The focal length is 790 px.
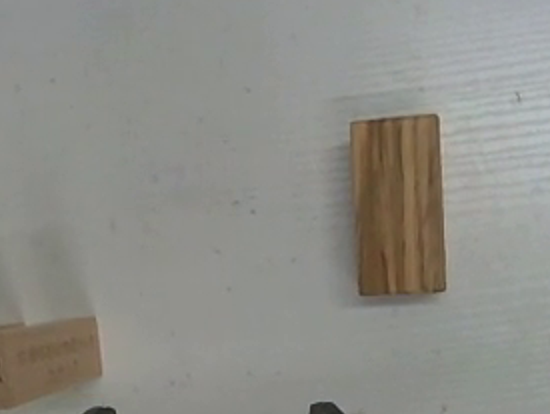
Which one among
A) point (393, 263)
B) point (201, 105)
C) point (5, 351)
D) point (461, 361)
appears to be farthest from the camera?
point (201, 105)

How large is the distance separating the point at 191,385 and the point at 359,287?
85 mm

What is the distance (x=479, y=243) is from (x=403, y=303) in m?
0.04

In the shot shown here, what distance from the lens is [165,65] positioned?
32.1cm

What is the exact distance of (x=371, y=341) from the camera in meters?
0.30

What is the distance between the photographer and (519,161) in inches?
11.57

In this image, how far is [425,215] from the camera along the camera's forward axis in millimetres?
270

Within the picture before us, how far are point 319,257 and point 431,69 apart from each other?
0.08 meters

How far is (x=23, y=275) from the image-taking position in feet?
1.07

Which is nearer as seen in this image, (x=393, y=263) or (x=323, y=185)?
(x=393, y=263)

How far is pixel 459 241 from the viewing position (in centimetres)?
29.6

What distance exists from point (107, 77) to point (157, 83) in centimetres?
2.1

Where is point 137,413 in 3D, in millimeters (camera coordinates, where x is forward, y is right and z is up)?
(314, -56, -84)

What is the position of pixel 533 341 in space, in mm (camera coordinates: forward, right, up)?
(288, 94, -49)

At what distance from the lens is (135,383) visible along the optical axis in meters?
0.32

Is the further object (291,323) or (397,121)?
(291,323)

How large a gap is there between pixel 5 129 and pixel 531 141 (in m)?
0.21

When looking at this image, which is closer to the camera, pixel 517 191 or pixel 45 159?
pixel 517 191

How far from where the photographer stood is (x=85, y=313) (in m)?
0.32

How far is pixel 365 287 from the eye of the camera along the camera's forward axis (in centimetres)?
27.2

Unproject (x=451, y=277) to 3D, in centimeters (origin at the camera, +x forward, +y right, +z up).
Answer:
(29.5, 6.5, -2.6)

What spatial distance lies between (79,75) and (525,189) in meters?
0.18

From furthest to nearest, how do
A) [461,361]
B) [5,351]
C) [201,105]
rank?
[201,105] → [461,361] → [5,351]
